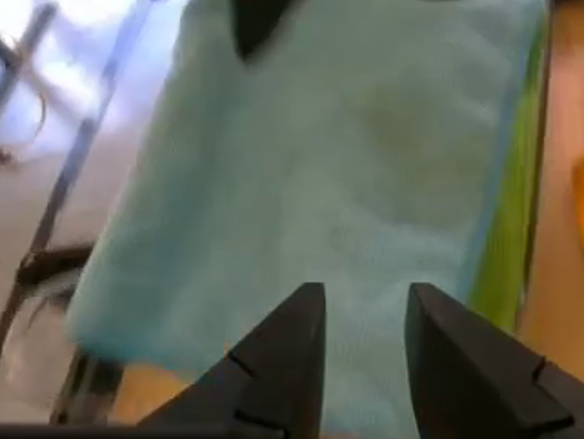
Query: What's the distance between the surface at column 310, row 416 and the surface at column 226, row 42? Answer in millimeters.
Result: It comes to 214 mm.
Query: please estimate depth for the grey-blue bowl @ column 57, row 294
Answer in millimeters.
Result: This photo doesn't show any grey-blue bowl.
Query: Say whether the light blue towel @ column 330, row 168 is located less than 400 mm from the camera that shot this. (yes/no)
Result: Yes.
